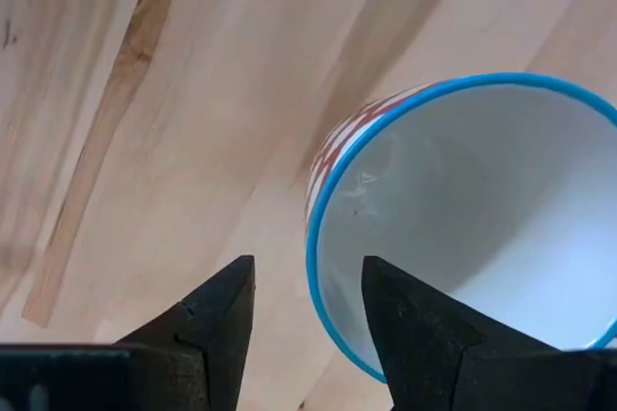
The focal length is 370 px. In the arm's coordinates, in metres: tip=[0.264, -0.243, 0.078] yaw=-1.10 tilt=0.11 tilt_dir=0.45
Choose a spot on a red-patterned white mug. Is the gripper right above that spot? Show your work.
Red-patterned white mug: pixel (512, 241)
Going straight down, the gripper lands at: (314, 273)
Error right in the picture ≈ 0.069 m
Error up in the picture ≈ 0.004 m
Picture right, in the arm's axes = (cos(yaw), sin(yaw)) = (cos(-1.10), sin(-1.10)) = (0.454, -0.891)
Picture up, in the arm's axes = (-sin(yaw), cos(yaw)) = (0.891, 0.454)
Move = error right * picture right + error up * picture up = 0.069 * (0.454, -0.891) + 0.004 * (0.891, 0.454) = (0.035, -0.060) m
Target = tip + move = (0.264, -0.243) + (0.035, -0.060) = (0.299, -0.303) m
Distance to move = sqrt(0.035^2 + (-0.060)^2) = 0.069 m
Lined up (within 0.02 m)? 0.069 >= 0.02, so no
